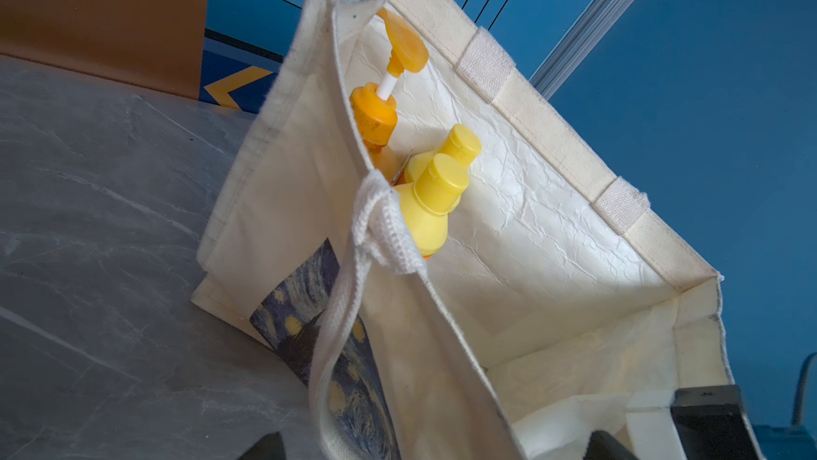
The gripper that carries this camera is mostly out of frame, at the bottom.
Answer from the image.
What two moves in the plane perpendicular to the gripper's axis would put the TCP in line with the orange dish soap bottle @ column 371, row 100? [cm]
To line the gripper up with the orange dish soap bottle @ column 371, row 100 in its own frame, it should move 4.6cm to the left and 8.9cm up.

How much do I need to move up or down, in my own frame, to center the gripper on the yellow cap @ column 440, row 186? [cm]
In the gripper frame, the vertical correction needed to align with the yellow cap @ column 440, row 186 is 4.3cm up.

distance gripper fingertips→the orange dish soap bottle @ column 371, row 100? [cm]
The orange dish soap bottle @ column 371, row 100 sits 20.5cm from the gripper's fingertips.

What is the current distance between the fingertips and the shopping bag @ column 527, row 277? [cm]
Distance from the claw tips to the shopping bag is estimated at 25.7cm.

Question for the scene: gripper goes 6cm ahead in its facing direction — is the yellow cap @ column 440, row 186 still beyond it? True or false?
True.

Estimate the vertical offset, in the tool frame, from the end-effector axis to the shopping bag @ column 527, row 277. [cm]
The up/down offset of the shopping bag @ column 527, row 277 from the tool axis, in the end effector's frame, is 6.7cm down.

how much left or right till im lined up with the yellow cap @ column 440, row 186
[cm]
The lateral move that lines the hand up with the yellow cap @ column 440, row 186 is 0.1cm to the right.

